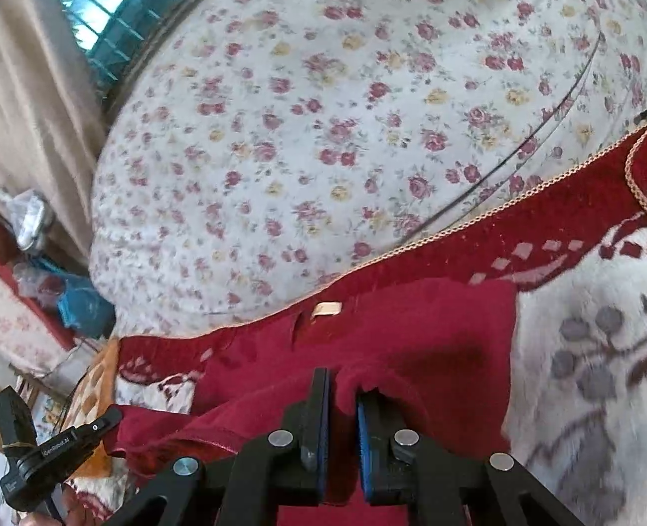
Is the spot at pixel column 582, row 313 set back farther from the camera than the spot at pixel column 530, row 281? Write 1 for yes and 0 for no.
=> 0
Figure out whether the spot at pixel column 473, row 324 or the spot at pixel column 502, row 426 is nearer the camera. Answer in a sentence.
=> Comparing how far the spot at pixel column 502, row 426 and the spot at pixel column 473, row 324 are from the camera, the nearer is the spot at pixel column 502, row 426.
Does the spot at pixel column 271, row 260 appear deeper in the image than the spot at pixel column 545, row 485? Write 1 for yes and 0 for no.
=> 1
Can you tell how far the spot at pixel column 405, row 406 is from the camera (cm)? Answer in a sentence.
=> The camera's distance to the spot at pixel column 405, row 406 comes out to 9.1 cm.
